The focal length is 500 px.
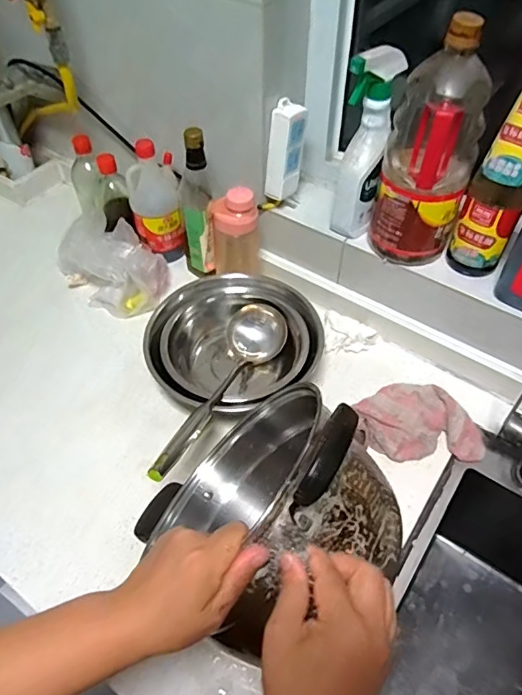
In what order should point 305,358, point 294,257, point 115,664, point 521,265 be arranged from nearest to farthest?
point 115,664 → point 521,265 → point 305,358 → point 294,257

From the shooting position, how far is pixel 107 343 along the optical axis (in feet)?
2.583

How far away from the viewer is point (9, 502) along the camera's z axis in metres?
0.633

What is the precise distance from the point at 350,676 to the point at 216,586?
0.325 feet

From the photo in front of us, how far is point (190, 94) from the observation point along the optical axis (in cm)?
84.1

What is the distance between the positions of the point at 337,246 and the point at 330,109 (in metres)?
0.203

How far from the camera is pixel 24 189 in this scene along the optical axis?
102.6cm

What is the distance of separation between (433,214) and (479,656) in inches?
24.17

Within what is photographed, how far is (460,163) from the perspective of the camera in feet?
1.990

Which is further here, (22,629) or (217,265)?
(217,265)

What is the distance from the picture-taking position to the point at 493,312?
0.680 meters

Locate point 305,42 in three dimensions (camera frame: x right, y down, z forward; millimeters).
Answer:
(62, -427, 699)

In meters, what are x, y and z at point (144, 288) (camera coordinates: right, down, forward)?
(-0.189, -0.095, 0.809)

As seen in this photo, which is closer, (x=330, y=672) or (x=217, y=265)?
(x=330, y=672)

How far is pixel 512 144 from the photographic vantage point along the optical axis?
1.846ft

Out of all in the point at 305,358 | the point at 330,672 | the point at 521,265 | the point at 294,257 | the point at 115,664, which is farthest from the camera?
the point at 294,257

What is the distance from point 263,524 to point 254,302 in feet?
1.415

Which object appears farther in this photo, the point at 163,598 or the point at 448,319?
the point at 448,319

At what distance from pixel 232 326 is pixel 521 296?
0.401 meters

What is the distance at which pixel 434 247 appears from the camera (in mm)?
687

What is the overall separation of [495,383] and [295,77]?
53.4 cm

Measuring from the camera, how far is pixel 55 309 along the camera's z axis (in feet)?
2.728

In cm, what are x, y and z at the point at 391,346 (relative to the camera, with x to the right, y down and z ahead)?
(20.6, -0.2, 79.0)
